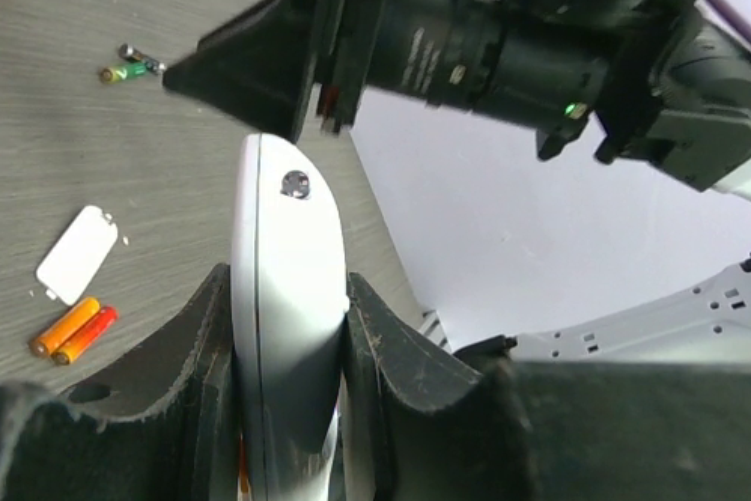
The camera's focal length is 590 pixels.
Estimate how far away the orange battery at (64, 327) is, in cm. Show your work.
True size ≈ 4.2 cm
Edge pixels: (35, 354), (95, 300)
Apparent size = √((95 − 35)² + (354 − 300)²) = 81 px
Distance = focal length × true size ÷ apparent size = 590 × 4.2 ÷ 81 = 30.6 cm
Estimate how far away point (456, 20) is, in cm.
26.3
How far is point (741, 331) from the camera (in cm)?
41.1
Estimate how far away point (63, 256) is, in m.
0.317
